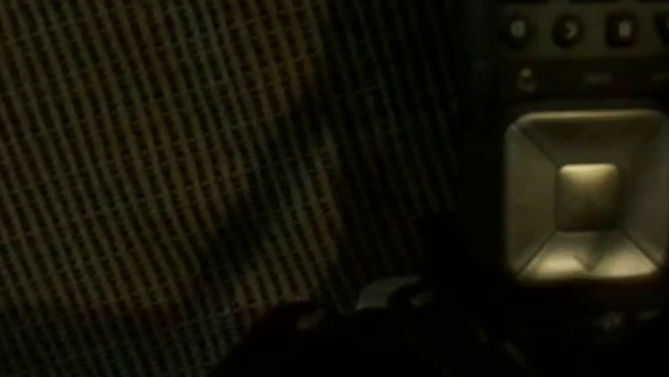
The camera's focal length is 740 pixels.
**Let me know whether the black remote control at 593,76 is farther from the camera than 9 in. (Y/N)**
N

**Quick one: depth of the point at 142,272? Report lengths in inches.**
9.9 in

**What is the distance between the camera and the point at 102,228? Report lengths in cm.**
25.0 cm

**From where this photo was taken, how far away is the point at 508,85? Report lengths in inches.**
5.2 in

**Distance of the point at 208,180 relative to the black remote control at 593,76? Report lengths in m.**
0.140 m

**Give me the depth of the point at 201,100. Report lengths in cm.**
23.5 cm

